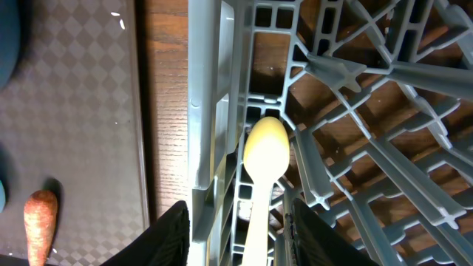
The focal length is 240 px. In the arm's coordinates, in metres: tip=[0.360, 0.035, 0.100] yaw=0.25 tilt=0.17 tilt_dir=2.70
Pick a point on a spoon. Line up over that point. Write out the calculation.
Spoon: at (267, 146)
Where the gripper would land: (250, 145)
Offset right in the image ≈ 0.011 m
Offset up in the image ≈ 0.000 m
Image right, in the arm's axes = (cos(yaw), sin(yaw)) = (cos(0.25), sin(0.25)) = (0.969, 0.247)
Image up, in the arm's axes = (-sin(yaw), cos(yaw)) = (-0.247, 0.969)
Move = offset right × image right + offset up × image up = 0.011 × (0.969, 0.247) + 0.000 × (-0.247, 0.969) = (0.011, 0.003) m
New position = tip + move = (0.360, 0.035) + (0.011, 0.003) = (0.371, 0.038) m
Distance to move = √(0.011² + 0.003²) = 0.011 m
Already lined up (within 0.02 m)? 0.011 < 0.02, so yes
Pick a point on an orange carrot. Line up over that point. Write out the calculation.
Orange carrot: at (40, 211)
Where the gripper would land: (250, 145)
Offset right in the image ≈ -0.207 m
Offset up in the image ≈ -0.087 m
Image right, in the arm's axes = (cos(yaw), sin(yaw)) = (cos(0.25), sin(0.25)) = (0.969, 0.247)
Image up, in the arm's axes = (-sin(yaw), cos(yaw)) = (-0.247, 0.969)
Move = offset right × image right + offset up × image up = -0.207 × (0.969, 0.247) + (-0.087) × (-0.247, 0.969) = (-0.179, -0.135) m
New position = tip + move = (0.360, 0.035) + (-0.179, -0.135) = (0.181, -0.100) m
Distance to move = √((-0.179)² + (-0.135)²) = 0.224 m
Already lined up (within 0.02 m)? 0.224 ≥ 0.02, so no
